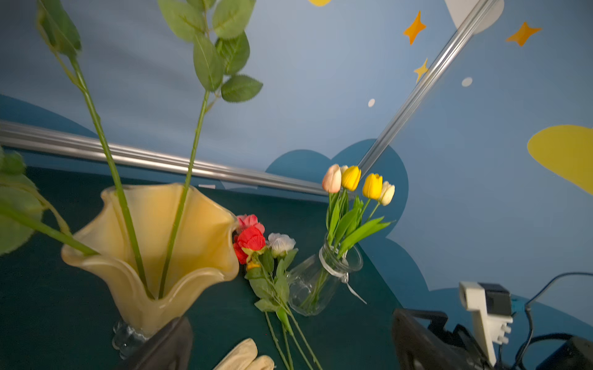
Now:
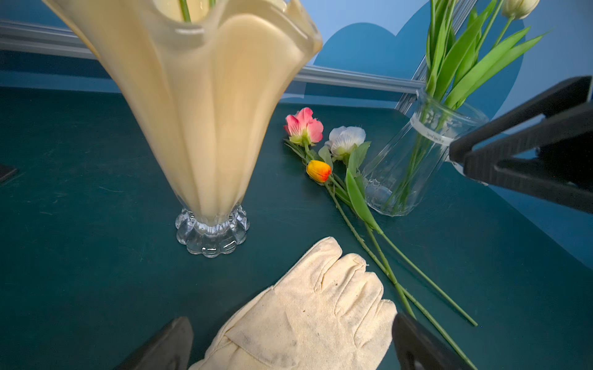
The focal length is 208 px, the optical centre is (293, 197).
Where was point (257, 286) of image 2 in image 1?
out of view
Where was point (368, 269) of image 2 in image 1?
[275, 369]
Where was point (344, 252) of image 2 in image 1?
[258, 354]
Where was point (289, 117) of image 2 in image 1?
[238, 220]
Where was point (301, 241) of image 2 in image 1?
[225, 343]
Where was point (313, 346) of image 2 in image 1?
out of view
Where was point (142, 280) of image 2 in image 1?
out of view
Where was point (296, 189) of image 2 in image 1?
[231, 289]
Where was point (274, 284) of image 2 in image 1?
out of view
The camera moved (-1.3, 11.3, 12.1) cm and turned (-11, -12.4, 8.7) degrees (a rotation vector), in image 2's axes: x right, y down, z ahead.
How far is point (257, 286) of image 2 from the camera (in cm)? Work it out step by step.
In image 1: out of view, so can't triangulate
Estimated depth ≈ 23.9 cm
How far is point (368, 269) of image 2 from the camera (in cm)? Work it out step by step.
In image 1: (275, 369)
Lens distortion: small, but non-square pixels can throw off triangulation
Estimated depth ≈ 29.1 cm
